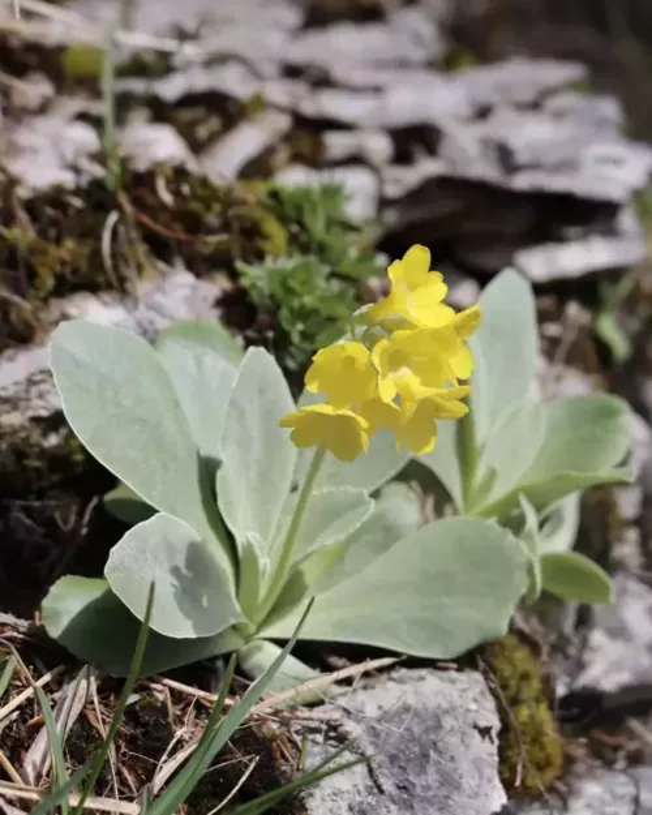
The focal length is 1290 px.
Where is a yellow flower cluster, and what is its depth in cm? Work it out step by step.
Position in the image: (393, 368)
Opposite edges: (327, 449), (445, 284)
Span in pixels = √((445 − 327)² + (449 − 284)²) = 203 px
Actual span ≈ 4.4 cm
Distance = focal length × actual span / span in pixels = 1290 × 4.4 / 203 = 28.0 cm
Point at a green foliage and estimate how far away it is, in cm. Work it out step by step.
Position in the image: (254, 517)
Opposite edges: (67, 415), (497, 634)
Span in pixels = √((497 − 67)² + (634 − 415)²) = 483 px
Actual span ≈ 12.1 cm
Distance = focal length × actual span / span in pixels = 1290 × 12.1 / 483 = 32.3 cm
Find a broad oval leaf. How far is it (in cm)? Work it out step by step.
Position in the image: (425, 593)
Opposite edges: (261, 635), (527, 562)
Span in pixels = √((527 − 261)² + (635 − 562)²) = 276 px
Actual span ≈ 7.0 cm
Distance = focal length × actual span / span in pixels = 1290 × 7.0 / 276 = 32.7 cm
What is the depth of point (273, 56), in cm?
49.3
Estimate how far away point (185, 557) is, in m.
0.306
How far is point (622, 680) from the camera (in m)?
0.393
